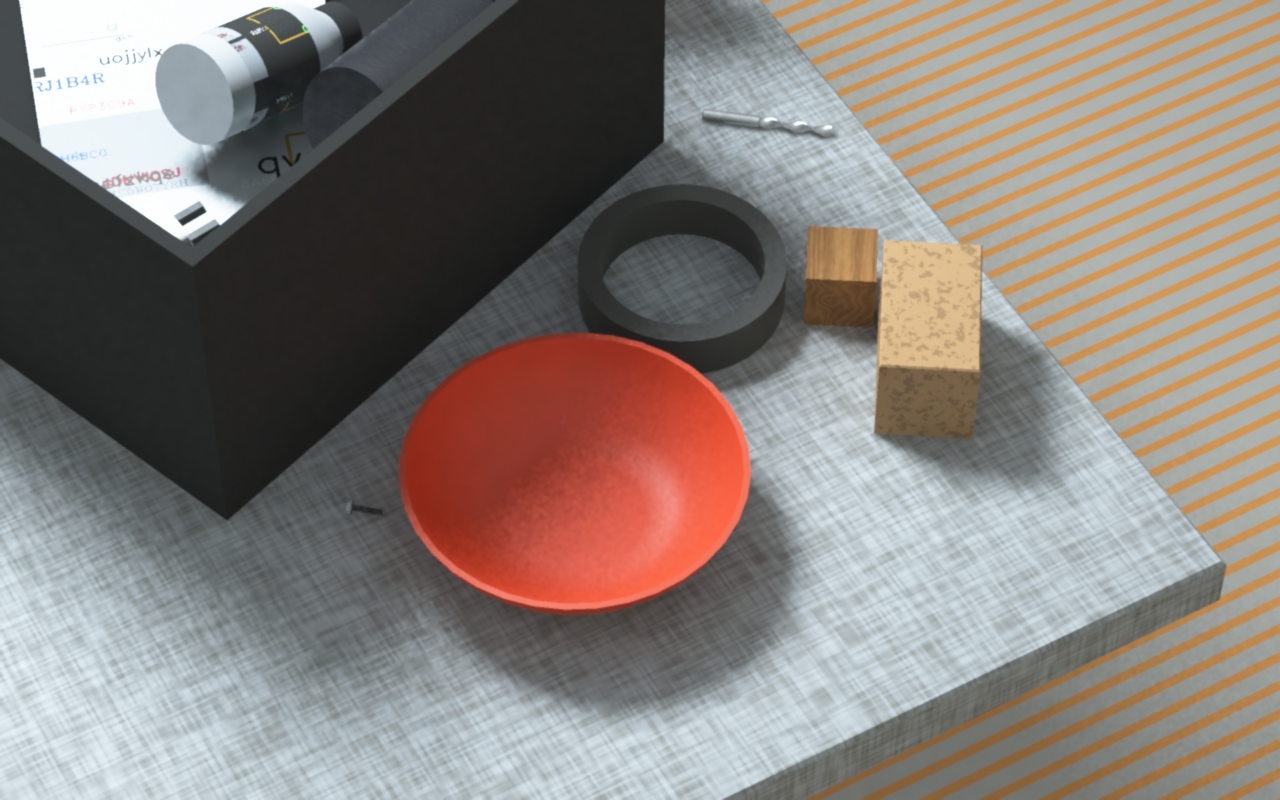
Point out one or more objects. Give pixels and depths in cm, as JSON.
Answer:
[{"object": "bowl", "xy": [574, 473], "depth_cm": 168.3}]

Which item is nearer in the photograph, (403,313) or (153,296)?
(153,296)

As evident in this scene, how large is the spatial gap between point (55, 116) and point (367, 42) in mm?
172

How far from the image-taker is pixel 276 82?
1741 mm

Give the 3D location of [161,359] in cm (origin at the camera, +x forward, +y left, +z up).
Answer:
(161.4, 20.4, 1.7)

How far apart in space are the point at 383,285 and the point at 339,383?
50mm

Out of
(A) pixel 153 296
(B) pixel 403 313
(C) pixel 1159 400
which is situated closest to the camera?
(A) pixel 153 296

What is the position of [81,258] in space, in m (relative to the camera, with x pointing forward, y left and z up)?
(1.605, 0.237, 0.060)

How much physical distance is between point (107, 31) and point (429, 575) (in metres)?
0.350

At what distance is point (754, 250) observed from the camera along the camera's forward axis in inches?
69.13

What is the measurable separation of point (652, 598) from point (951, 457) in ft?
0.559

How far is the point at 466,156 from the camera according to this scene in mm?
1671

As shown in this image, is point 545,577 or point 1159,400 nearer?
point 545,577

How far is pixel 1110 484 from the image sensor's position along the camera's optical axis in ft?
5.527

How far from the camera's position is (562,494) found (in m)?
1.675

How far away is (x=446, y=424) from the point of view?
65.89 inches

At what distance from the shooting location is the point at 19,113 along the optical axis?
1.823 metres

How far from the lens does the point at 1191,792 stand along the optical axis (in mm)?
2335
